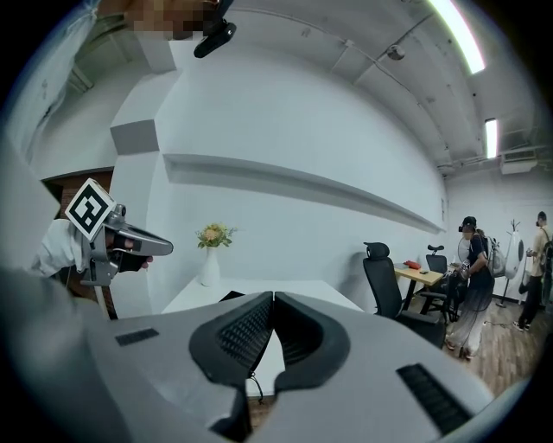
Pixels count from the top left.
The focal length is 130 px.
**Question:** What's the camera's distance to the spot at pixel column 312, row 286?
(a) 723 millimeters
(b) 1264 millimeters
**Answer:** (a)

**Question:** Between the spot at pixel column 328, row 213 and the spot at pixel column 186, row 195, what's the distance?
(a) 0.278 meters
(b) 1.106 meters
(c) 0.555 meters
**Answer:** (b)

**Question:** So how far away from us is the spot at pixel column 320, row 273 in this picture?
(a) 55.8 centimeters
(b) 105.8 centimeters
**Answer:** (b)

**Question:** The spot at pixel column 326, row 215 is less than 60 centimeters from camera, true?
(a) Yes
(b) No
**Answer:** (b)

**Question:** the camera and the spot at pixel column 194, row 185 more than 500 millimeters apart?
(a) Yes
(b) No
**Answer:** (a)

